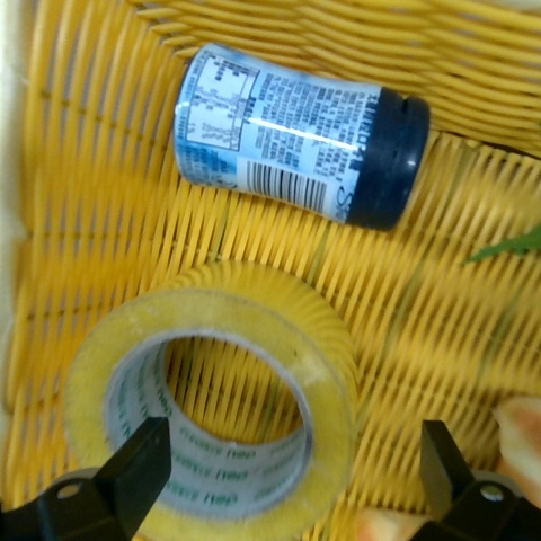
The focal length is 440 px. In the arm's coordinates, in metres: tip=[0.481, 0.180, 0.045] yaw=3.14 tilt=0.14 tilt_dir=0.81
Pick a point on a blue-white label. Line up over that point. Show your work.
Blue-white label: at (302, 136)
Spot straight below the gripper: (299, 431)
Error right in the picture ≈ 0.005 m
Error up in the picture ≈ 0.105 m
Picture right, in the arm's axes = (cos(yaw), sin(yaw)) = (cos(3.14), sin(3.14)) = (-1.000, 0.002)
Picture up, in the arm's axes = (-sin(yaw), cos(yaw)) = (-0.002, -1.000)
Move = error right × picture right + error up × picture up = 0.005 × (-1.000, 0.002) + 0.105 × (-0.002, -1.000) = (-0.005, -0.105) m
New position = tip + move = (0.481, 0.180) + (-0.005, -0.105) = (0.476, 0.075) m
Distance to move = √((-0.005)² + (-0.105)²) = 0.105 m
Lined up before moving (within 0.02 m)? 0.105 ≥ 0.02, so no
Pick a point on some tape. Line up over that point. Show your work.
Tape: at (333, 377)
Spot straight below the gripper: (299, 431)
Error right in the picture ≈ 0.013 m
Error up in the picture ≈ 0.024 m
Picture right, in the arm's axes = (cos(yaw), sin(yaw)) = (cos(3.14), sin(3.14)) = (-1.000, 0.002)
Picture up, in the arm's axes = (-sin(yaw), cos(yaw)) = (-0.002, -1.000)
Move = error right × picture right + error up × picture up = 0.013 × (-1.000, 0.002) + 0.024 × (-0.002, -1.000) = (-0.013, -0.024) m
New position = tip + move = (0.481, 0.180) + (-0.013, -0.024) = (0.468, 0.156) m
Distance to move = √((-0.013)² + (-0.024)²) = 0.027 m
Lined up before moving (within 0.02 m)? 0.027 ≥ 0.02, so no
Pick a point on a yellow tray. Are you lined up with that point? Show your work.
Yellow tray: at (472, 214)
Spot straight below the gripper: (299, 431)
Error right in the picture ≈ 0.069 m
Error up in the picture ≈ 0.076 m
Picture right, in the arm's axes = (cos(yaw), sin(yaw)) = (cos(3.14), sin(3.14)) = (-1.000, 0.002)
Picture up, in the arm's axes = (-sin(yaw), cos(yaw)) = (-0.002, -1.000)
Move = error right × picture right + error up × picture up = 0.069 × (-1.000, 0.002) + 0.076 × (-0.002, -1.000) = (-0.069, -0.076) m
New position = tip + move = (0.481, 0.180) + (-0.069, -0.076) = (0.412, 0.104) m
Distance to move = √((-0.069)² + (-0.076)²) = 0.103 m
Lined up (within 0.02 m)? 0.103 ≥ 0.02, so no
